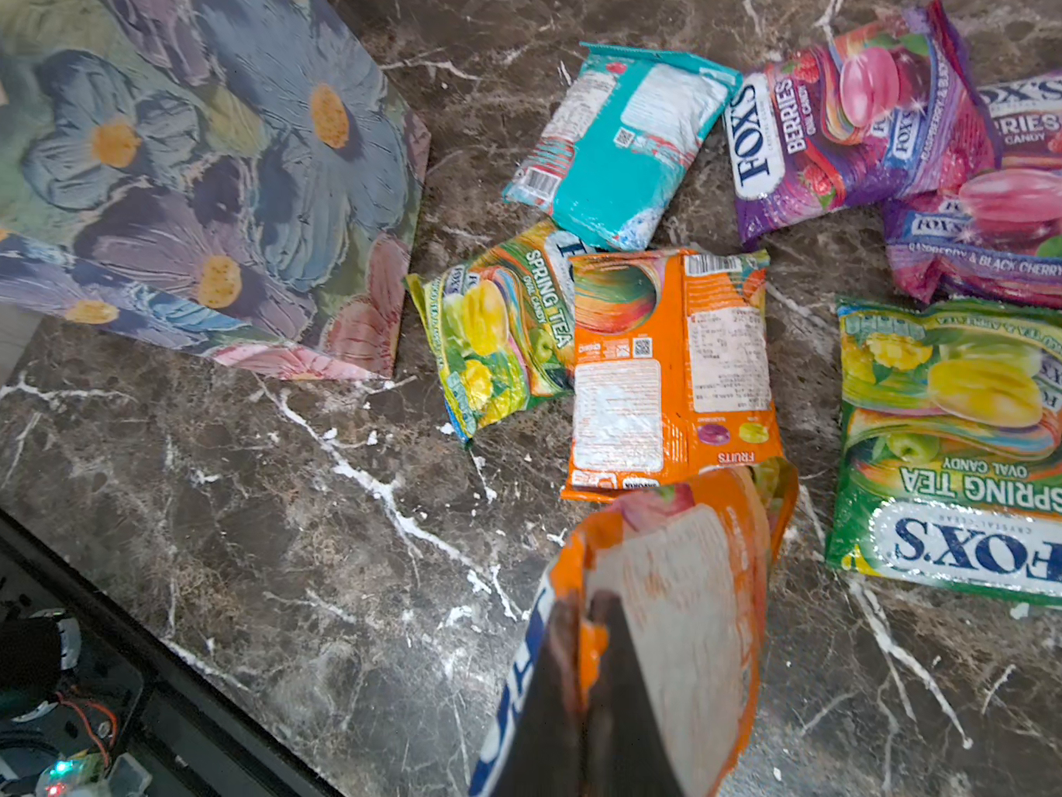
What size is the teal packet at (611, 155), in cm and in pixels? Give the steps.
True span ≈ 15.1 cm
Edge pixels: (571, 231), (668, 51)
Span in the image = √((668 − 571)² + (231 − 51)²) = 204 px
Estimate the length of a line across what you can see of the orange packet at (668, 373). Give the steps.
True span ≈ 11.5 cm
Edge pixels: (577, 378), (767, 369)
Span in the image = √((767 − 577)² + (378 − 369)²) = 190 px
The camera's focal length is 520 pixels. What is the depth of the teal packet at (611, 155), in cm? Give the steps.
Depth = focal length × true span ÷ span in the image = 520 × 15.1 ÷ 204 = 38.5 cm
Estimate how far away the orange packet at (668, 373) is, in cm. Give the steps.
Depth = focal length × true span ÷ span in the image = 520 × 11.5 ÷ 190 = 31.5 cm
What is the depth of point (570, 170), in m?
0.37
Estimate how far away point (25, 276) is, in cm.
25.3
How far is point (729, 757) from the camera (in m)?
0.10
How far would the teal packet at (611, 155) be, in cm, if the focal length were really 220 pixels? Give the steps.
Depth = focal length × true span ÷ span in the image = 220 × 15.1 ÷ 204 = 16.3 cm
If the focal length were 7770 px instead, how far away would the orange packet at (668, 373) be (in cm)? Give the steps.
Depth = focal length × true span ÷ span in the image = 7770 × 11.5 ÷ 190 = 470.3 cm
